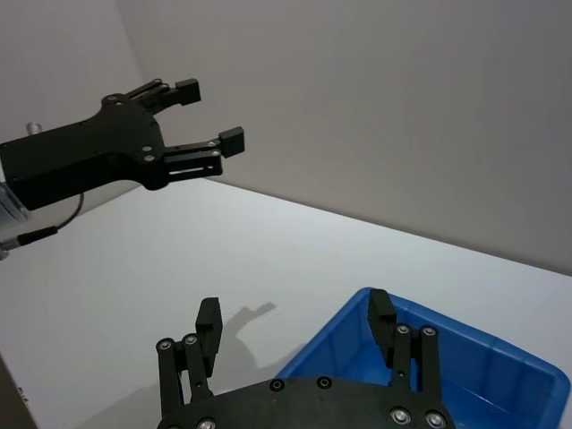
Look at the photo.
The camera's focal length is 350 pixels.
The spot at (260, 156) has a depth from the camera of 27.4 inches.
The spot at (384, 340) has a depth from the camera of 5.9 inches.
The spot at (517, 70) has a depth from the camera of 14.5 inches.
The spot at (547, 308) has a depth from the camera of 15.4 inches.
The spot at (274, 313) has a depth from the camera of 18.3 inches.
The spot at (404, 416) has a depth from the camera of 3.9 inches.
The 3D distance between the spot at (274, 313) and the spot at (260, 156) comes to 13.3 inches.
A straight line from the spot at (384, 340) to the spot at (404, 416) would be 2.0 inches long.
